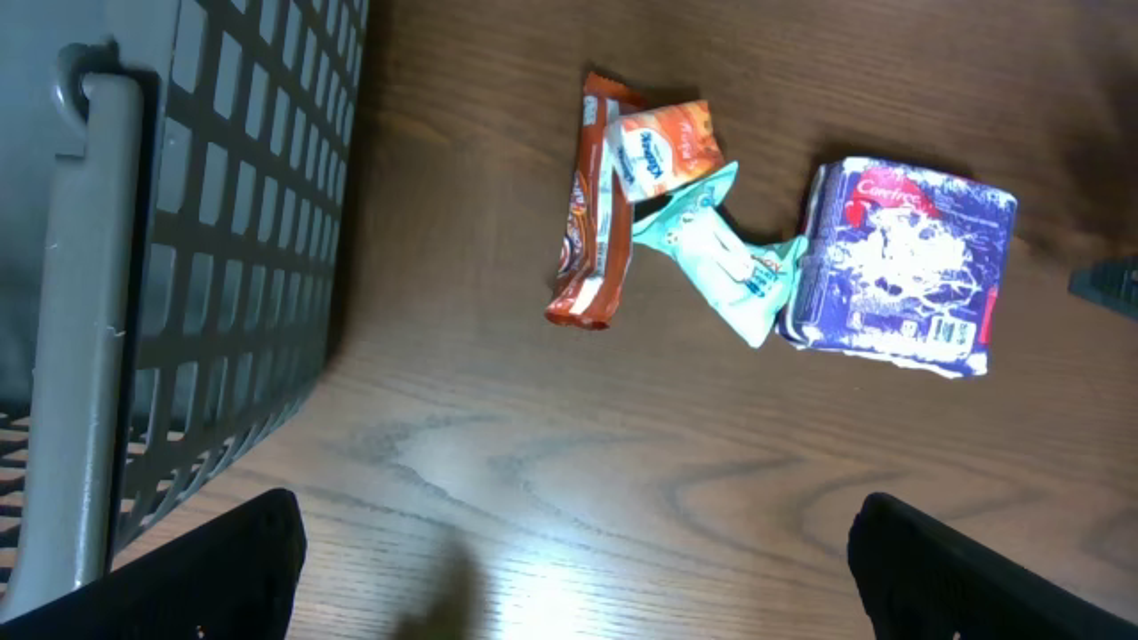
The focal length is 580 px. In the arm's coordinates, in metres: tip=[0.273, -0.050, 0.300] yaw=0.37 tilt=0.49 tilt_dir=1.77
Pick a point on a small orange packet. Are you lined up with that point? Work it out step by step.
Small orange packet: pixel (662, 139)
Where the gripper would land: (530, 380)
Offset right in the image ~ 0.079 m
Offset up in the image ~ 0.155 m
Image right, in the arm's axes = (cos(yaw), sin(yaw)) = (cos(0.37), sin(0.37)) = (0.932, 0.362)
Image up, in the arm's axes = (-sin(yaw), cos(yaw)) = (-0.362, 0.932)
Move = offset right * image right + offset up * image up = 0.079 * (0.932, 0.362) + 0.155 * (-0.362, 0.932) = (0.018, 0.173) m
Goal = tip + move = (0.273, -0.050) + (0.018, 0.173) = (0.291, 0.123) m
Length of the move = sqrt(0.018**2 + 0.173**2) = 0.174 m
Lined up (within 0.02 m)? 0.174 >= 0.02, so no
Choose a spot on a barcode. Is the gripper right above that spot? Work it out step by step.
Barcode: pixel (950, 331)
Where the gripper would land: (530, 380)
Offset right in the image ~ 0.265 m
Offset up in the image ~ 0.037 m
Image right, in the arm's axes = (cos(yaw), sin(yaw)) = (cos(0.37), sin(0.37)) = (0.932, 0.362)
Image up, in the arm's axes = (-sin(yaw), cos(yaw)) = (-0.362, 0.932)
Move = offset right * image right + offset up * image up = 0.265 * (0.932, 0.362) + 0.037 * (-0.362, 0.932) = (0.234, 0.130) m
Goal = tip + move = (0.273, -0.050) + (0.234, 0.130) = (0.507, 0.080) m
Length of the move = sqrt(0.234**2 + 0.130**2) = 0.268 m
Lined up (within 0.02 m)? 0.268 >= 0.02, so no
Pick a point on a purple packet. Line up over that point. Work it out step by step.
Purple packet: pixel (907, 223)
Where the gripper would land: (530, 380)
Offset right in the image ~ 0.232 m
Offset up in the image ~ 0.104 m
Image right, in the arm's axes = (cos(yaw), sin(yaw)) = (cos(0.37), sin(0.37)) = (0.932, 0.362)
Image up, in the arm's axes = (-sin(yaw), cos(yaw)) = (-0.362, 0.932)
Move = offset right * image right + offset up * image up = 0.232 * (0.932, 0.362) + 0.104 * (-0.362, 0.932) = (0.179, 0.181) m
Goal = tip + move = (0.273, -0.050) + (0.179, 0.181) = (0.452, 0.131) m
Length of the move = sqrt(0.179**2 + 0.181**2) = 0.255 m
Lined up to begin with (within 0.02 m)? 0.255 >= 0.02, so no
